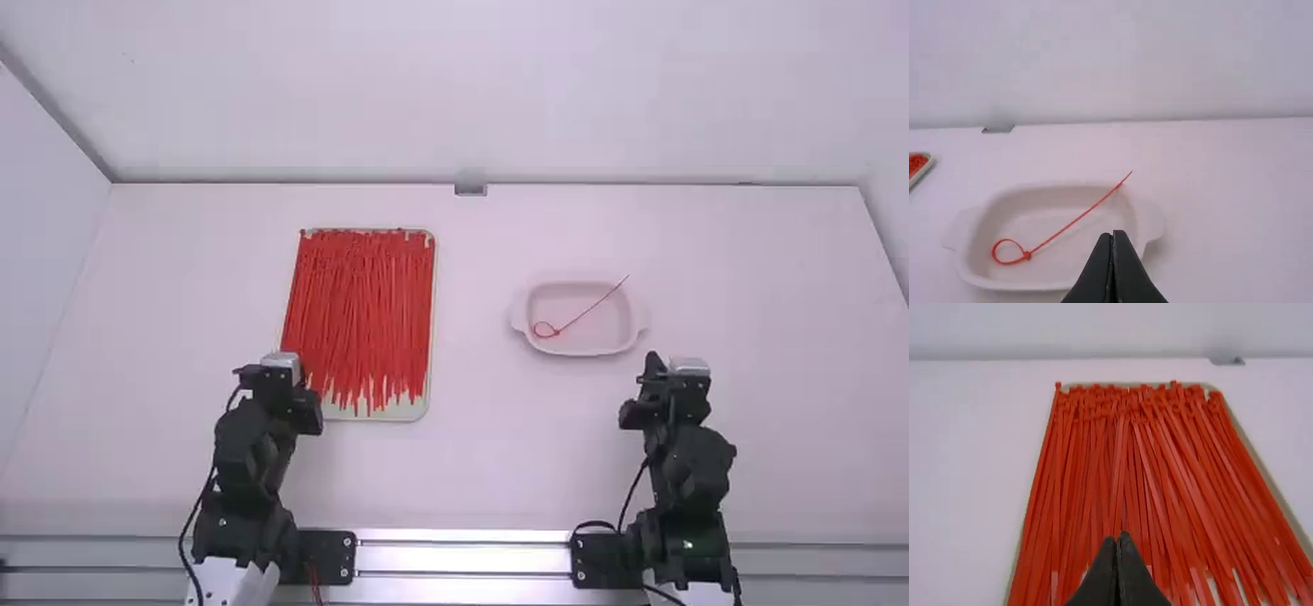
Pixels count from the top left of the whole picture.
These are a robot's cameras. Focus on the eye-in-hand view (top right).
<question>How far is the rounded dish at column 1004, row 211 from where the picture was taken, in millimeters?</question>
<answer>Close to 321mm.</answer>
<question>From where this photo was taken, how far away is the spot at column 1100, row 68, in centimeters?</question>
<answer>The spot at column 1100, row 68 sits about 52.1cm away.</answer>
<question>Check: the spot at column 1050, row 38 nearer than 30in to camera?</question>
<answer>yes</answer>
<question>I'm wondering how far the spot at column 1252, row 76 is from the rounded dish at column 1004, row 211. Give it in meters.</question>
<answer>Roughly 0.551m in a straight line.</answer>
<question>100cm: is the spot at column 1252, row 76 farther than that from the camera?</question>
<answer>no</answer>
